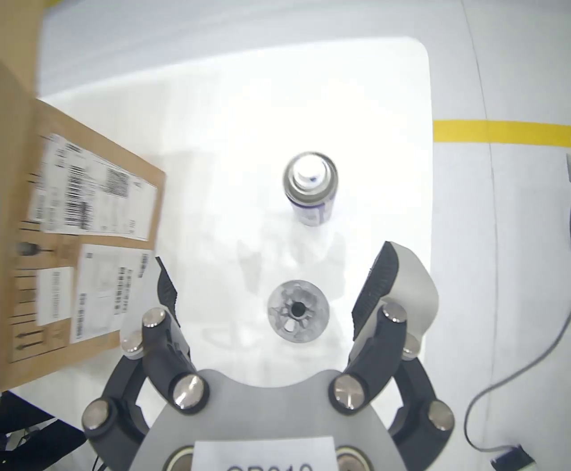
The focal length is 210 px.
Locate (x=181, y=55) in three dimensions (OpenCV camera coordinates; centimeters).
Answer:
(-53.3, -100.1, 111.4)

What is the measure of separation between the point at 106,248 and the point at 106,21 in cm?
211.0

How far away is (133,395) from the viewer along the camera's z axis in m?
0.07

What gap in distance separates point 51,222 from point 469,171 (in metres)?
1.10

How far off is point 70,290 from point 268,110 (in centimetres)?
29.9

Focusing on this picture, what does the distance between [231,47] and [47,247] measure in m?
1.32

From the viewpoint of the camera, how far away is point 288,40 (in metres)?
0.98

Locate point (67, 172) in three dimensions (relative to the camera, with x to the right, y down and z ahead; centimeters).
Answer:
(-18.8, -5.8, 18.2)

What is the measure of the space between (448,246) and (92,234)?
3.149 ft

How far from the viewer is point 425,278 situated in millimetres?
80

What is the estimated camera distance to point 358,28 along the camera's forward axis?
2.966 feet

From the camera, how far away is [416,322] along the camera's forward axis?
0.250 ft

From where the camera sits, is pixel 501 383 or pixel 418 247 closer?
pixel 418 247

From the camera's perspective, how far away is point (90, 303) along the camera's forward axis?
0.23 metres

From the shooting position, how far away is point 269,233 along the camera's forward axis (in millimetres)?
266

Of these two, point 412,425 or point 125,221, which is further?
point 125,221

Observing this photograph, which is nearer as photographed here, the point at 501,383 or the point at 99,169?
the point at 99,169

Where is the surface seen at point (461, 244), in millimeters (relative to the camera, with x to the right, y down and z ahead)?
(652, 25, 736)

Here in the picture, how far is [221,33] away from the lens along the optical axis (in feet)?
3.53

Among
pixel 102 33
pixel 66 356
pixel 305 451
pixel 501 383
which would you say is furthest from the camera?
pixel 102 33

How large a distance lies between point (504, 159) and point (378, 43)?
86.1 centimetres

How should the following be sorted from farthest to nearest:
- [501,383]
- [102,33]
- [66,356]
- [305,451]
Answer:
[102,33]
[501,383]
[66,356]
[305,451]

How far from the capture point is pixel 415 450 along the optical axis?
0.190ft
